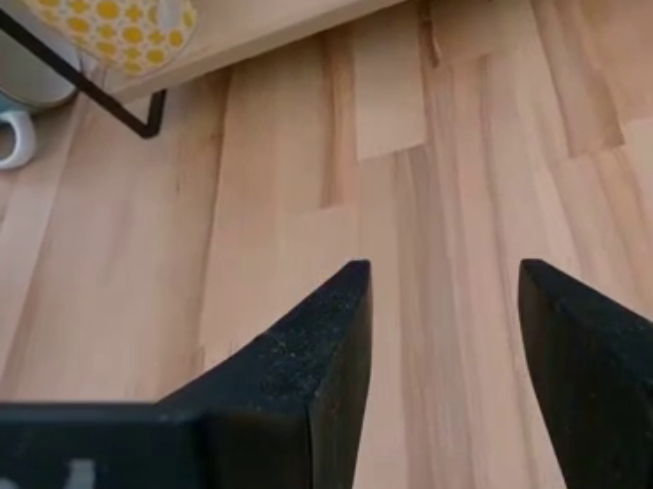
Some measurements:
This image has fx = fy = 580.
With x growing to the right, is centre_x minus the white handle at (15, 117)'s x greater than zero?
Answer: Yes.
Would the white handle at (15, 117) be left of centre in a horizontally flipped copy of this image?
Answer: No.
